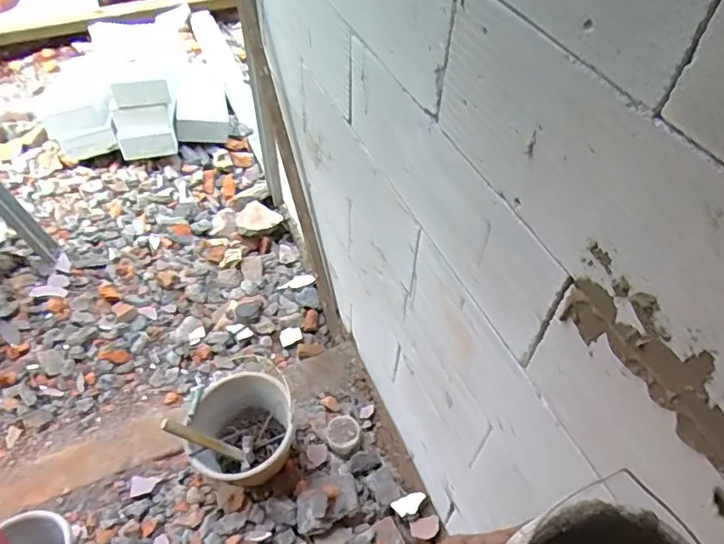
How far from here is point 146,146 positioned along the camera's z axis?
212.7 centimetres

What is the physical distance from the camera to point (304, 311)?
1.816 meters

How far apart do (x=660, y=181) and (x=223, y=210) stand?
1822mm

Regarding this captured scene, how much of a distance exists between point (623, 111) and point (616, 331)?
0.216 meters

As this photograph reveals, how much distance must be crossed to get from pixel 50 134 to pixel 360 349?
155.4cm

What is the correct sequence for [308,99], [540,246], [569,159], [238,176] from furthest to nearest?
[238,176] → [308,99] → [540,246] → [569,159]

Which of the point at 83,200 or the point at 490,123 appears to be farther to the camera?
the point at 83,200

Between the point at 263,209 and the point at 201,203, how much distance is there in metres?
0.286

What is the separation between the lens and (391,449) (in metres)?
1.514

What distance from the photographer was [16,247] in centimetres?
183.7

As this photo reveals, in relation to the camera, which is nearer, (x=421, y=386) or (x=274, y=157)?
(x=421, y=386)

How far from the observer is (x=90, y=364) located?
162.0 cm

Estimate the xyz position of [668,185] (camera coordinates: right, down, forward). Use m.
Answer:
(0.240, -0.068, 0.416)

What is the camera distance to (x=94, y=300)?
1.742 meters

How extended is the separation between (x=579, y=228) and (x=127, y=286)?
1650 mm

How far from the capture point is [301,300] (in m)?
1.835

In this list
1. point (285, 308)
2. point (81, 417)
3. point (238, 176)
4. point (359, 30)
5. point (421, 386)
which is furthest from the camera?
point (238, 176)

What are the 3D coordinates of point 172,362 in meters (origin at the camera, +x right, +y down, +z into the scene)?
(-0.590, 0.283, 1.655)

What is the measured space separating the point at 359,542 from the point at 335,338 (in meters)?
0.637

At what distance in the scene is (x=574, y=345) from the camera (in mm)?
600

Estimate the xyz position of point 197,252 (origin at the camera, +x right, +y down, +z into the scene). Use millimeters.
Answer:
(-603, -70, 1943)

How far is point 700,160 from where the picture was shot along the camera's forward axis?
1.259 ft

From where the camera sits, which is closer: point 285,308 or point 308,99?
point 308,99
